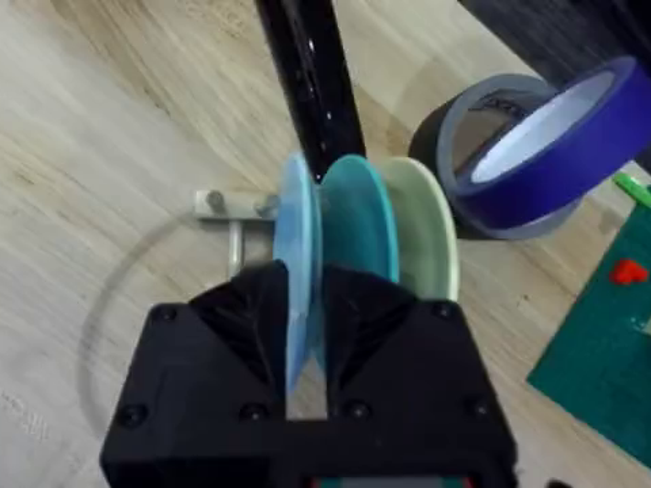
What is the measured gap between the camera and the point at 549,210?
0.22 m

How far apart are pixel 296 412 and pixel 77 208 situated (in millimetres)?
180

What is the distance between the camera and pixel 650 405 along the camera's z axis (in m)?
0.35

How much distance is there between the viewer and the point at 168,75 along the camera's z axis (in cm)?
29.3

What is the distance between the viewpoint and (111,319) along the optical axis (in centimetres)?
28.6

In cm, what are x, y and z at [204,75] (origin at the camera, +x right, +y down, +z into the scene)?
(-7.4, -10.3, 29.6)

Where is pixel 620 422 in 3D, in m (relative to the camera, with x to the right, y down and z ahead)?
(0.197, 0.120, 0.344)

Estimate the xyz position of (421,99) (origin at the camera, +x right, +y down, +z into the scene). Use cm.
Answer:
(6.1, -9.3, 32.1)

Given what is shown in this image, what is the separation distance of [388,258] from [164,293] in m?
0.15

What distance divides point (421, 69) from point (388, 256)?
168 mm

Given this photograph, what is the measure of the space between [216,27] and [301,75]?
7.1 cm

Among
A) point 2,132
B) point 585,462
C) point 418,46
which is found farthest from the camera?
point 585,462

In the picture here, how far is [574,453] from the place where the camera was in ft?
1.12

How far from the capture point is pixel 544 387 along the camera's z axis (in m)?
0.34

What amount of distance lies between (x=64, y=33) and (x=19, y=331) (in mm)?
176

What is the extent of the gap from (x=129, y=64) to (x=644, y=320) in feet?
1.22

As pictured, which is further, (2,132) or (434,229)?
(2,132)

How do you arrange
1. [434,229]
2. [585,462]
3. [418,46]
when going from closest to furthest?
[434,229] → [418,46] → [585,462]

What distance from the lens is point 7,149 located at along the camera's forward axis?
0.905 feet

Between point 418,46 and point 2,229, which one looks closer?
point 2,229

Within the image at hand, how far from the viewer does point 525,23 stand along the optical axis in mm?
1275

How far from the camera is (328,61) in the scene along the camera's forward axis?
0.26 meters

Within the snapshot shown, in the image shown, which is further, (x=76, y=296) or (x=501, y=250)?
(x=501, y=250)
